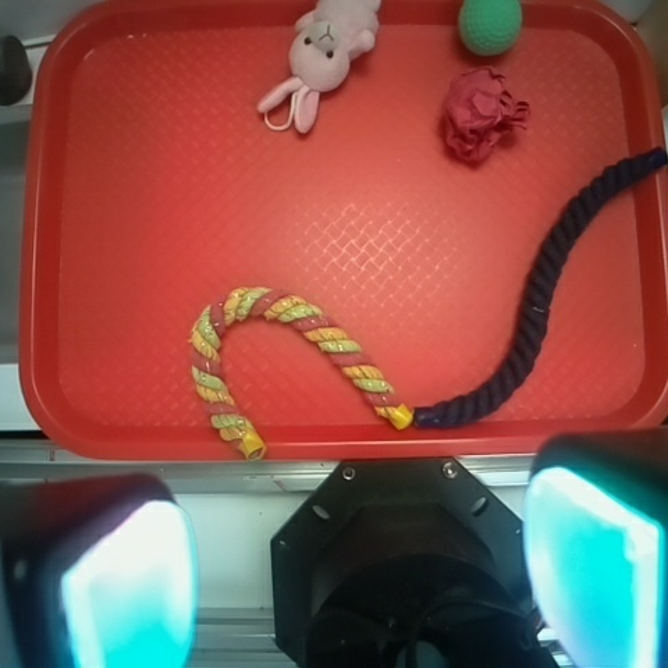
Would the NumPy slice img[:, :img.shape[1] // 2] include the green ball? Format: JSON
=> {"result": "no"}
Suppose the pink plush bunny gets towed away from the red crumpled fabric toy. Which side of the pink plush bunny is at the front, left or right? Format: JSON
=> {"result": "left"}
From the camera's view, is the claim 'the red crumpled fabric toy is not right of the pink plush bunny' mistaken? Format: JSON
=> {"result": "yes"}
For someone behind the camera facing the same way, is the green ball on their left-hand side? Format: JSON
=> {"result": "no"}
